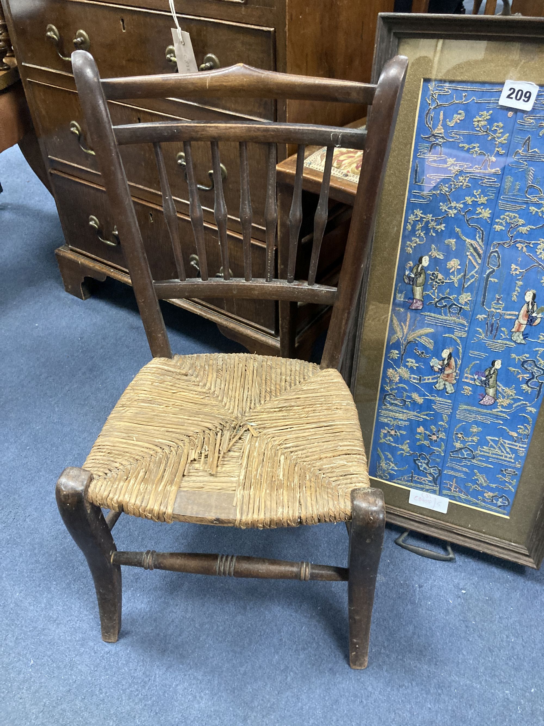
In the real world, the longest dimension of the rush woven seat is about 33.9 cm.
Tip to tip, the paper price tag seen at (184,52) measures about 6.9 cm.
